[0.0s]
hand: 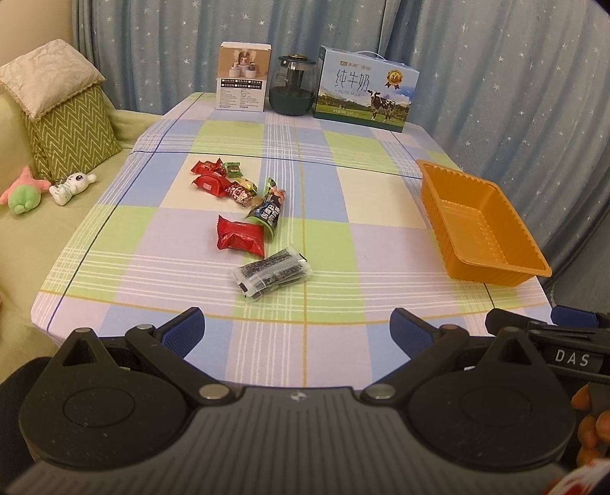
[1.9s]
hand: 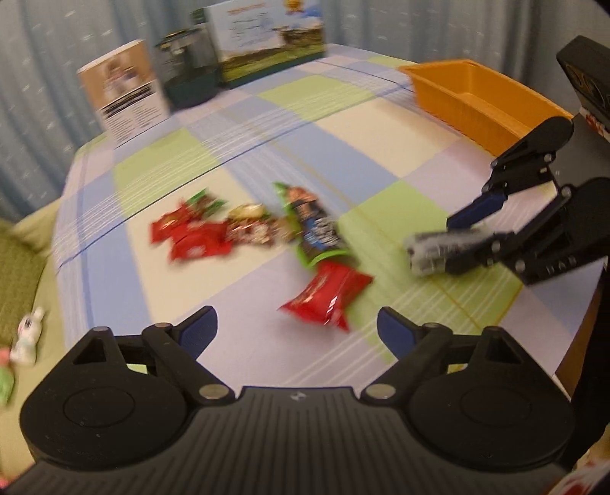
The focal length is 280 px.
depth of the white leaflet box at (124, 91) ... 419 millimetres.
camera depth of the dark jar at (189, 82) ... 482 millimetres.
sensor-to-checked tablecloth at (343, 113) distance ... 412 millimetres.
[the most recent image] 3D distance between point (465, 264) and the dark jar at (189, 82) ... 566 millimetres.
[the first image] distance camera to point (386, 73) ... 662 millimetres.
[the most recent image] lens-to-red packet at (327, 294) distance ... 199 millimetres.
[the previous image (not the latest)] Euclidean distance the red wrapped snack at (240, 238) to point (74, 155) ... 1075 millimetres.
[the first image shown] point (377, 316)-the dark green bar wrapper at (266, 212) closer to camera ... Point (377, 316).
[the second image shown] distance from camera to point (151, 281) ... 260 millimetres.
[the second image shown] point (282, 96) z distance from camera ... 481 millimetres.
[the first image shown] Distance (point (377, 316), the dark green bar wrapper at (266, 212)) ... 205 millimetres.
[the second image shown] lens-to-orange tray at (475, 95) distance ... 427 millimetres.
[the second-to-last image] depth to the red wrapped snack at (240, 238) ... 351 millimetres.
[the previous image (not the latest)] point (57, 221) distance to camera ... 748 millimetres.
